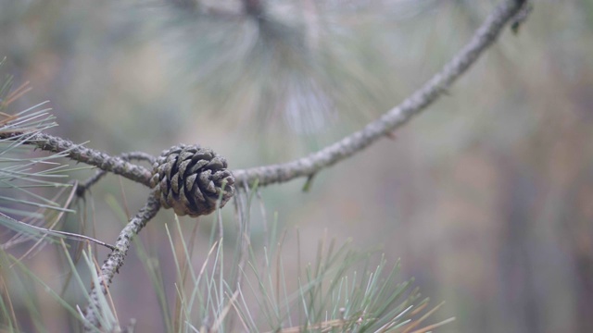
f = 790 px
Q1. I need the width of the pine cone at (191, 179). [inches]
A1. The pine cone at (191, 179): about 1.7 in.

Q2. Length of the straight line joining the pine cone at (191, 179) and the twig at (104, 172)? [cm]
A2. About 6.3 cm, straight-line.

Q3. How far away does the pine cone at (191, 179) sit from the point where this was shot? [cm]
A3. Approximately 48.5 cm.

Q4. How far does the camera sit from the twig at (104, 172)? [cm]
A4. The camera is 50.6 cm from the twig at (104, 172).

